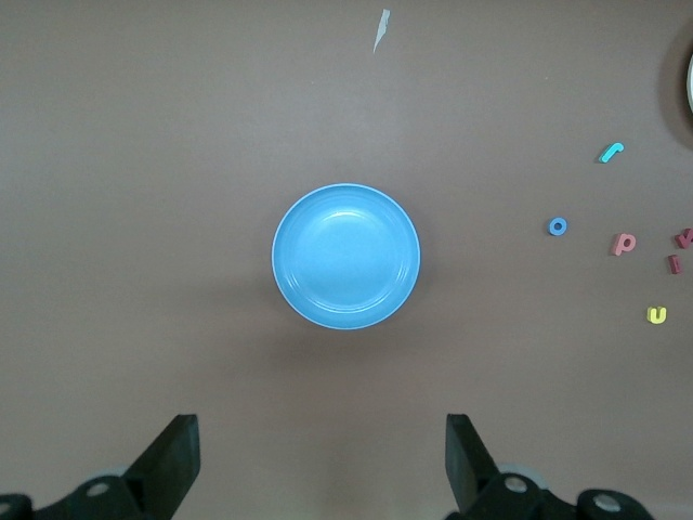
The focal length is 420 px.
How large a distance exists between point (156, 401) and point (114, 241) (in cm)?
23.9

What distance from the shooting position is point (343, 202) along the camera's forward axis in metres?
0.563

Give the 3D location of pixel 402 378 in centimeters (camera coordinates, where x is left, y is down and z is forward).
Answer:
(-7.7, 16.8, 61.9)

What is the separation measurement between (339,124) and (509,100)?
22.9 centimetres

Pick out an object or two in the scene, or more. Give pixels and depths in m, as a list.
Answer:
- blue plate (347, 256): 0.577 m

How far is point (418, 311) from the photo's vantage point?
603 millimetres

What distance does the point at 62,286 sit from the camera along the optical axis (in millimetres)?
578

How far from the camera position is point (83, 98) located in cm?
53.7

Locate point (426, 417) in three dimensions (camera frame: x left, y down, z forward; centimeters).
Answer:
(-11.5, 23.0, 63.1)

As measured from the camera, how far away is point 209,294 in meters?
0.587

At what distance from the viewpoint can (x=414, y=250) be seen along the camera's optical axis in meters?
0.564

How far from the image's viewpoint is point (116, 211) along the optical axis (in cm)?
56.3

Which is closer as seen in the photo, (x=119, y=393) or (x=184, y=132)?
(x=184, y=132)

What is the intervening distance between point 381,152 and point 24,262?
0.511 meters

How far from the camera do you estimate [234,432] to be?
2.048 ft

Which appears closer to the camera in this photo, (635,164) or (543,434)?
(635,164)

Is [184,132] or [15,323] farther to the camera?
[15,323]

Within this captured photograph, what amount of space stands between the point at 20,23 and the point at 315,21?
36.6cm
